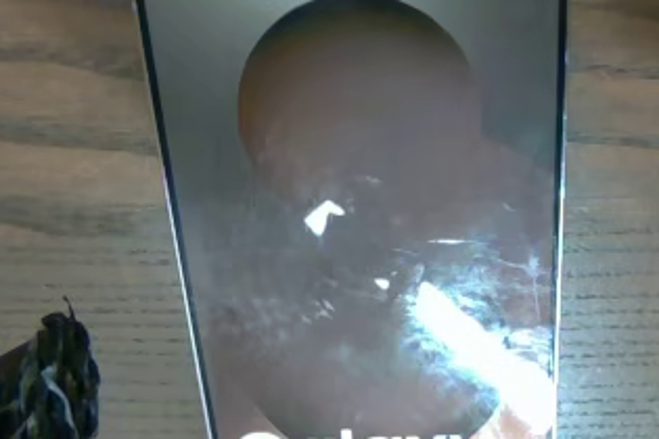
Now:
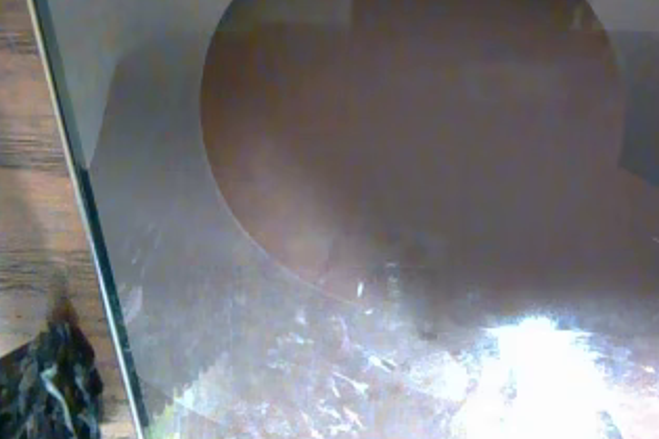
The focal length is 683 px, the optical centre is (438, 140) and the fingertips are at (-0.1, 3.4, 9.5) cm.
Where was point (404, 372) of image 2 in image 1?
[360, 272]
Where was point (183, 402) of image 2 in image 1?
[219, 300]
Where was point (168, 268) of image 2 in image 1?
[214, 209]
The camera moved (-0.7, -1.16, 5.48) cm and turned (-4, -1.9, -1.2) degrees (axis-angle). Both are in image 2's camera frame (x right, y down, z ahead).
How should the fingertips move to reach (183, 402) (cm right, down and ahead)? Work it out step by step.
In image 1: (219, 300)
Lens distortion: small
Without the rotation = (219, 300) rotated by (4, 1.9, 1.2) degrees = (244, 245)
Disparity in y = 245 − 402 = -157 px
Pixels from centre = 245 − 140 = 105 px
Depth = (focal length × move down − pixels from centre × move ahead) / disparity = (683 × (-1.16) − 105 × 5.48) / (-157) = (-792.28 − 575.4) / (-157) = -1367.68 / (-157) = 8.7 cm
Right of the camera = (x − centre x) × depth / focal length = (183 − 438) × 8.7 / 683 = -3.2 cm
Down from the camera = (y − centre y) × depth / focal length = (402 − 140) × 8.7 / 683 = 3.3 cm
From the fingertips = (right, down, depth) − fingertips = (-3.2, 3.3, 8.7) − (-0.1, 3.4, 9.5) = (-3.1, -0.1, -0.8) cm
Between the fingers? maybe
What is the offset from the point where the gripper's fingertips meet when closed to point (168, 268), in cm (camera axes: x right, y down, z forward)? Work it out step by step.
In image 1: (214, 209)
Lens distortion: small
Without the rotation = (214, 209) rotated by (4, 1.9, 1.2) degrees = (239, 156)
Disparity in y = 156 − 268 = -112 px
Pixels from centre = 156 − 140 = 16 px
Depth = (focal length × move down − pixels from centre × move ahead) / disparity = (683 × (-1.16) − 16 × 5.48) / (-112) = (-792.28 − 87.68) / (-112) = -879.96 / (-112) = 7.9 cm
Right of the camera = (x − centre x) × depth / focal length = (168 − 438) × 7.9 / 683 = -3.1 cm
Down from the camera = (y − centre y) × depth / focal length = (268 − 140) × 7.9 / 683 = 1.5 cm
From the fingertips = (right, down, depth) − fingertips = (-3.1, 1.5, 7.9) − (-0.1, 3.4, 9.5) = (-3.0, -1.9, -1.6) cm
Between the fingers? no
